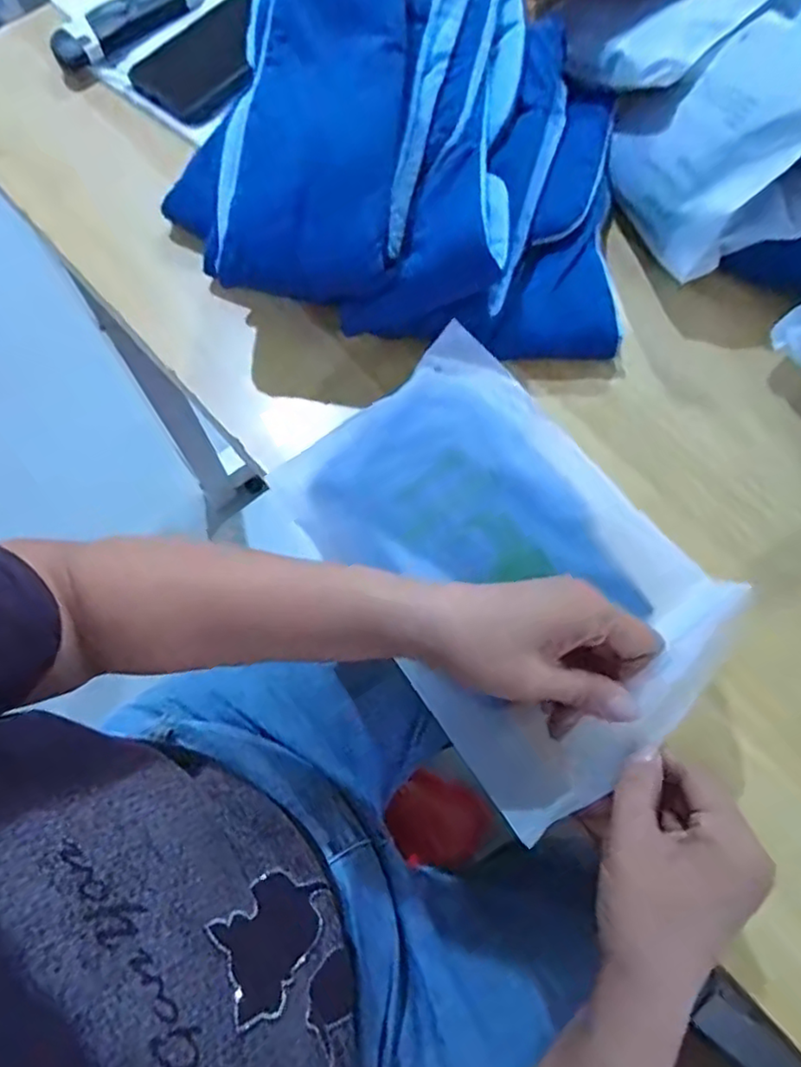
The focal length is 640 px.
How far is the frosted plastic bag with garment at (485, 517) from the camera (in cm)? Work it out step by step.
Opposite edges: (372, 407), (658, 745)
Real size ≈ 25.6 cm
Size in the image = √((658 - 372)² + (745 - 407)²) = 443 px
Distance from the camera = focal length · real size / size in the image = 640 · 25.6 / 443 = 37.0 cm
